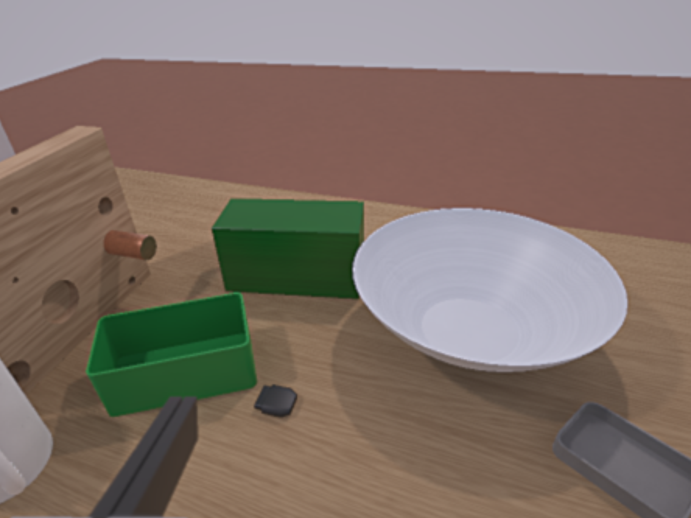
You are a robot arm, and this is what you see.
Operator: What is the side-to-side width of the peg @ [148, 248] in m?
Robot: 0.023 m
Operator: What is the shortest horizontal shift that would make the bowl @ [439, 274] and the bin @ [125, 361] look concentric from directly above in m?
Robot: 0.244 m
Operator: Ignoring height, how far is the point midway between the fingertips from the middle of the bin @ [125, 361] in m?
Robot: 0.194 m
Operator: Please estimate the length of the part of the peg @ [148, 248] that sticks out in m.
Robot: 0.041 m
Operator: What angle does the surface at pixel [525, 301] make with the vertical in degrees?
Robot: 49 deg
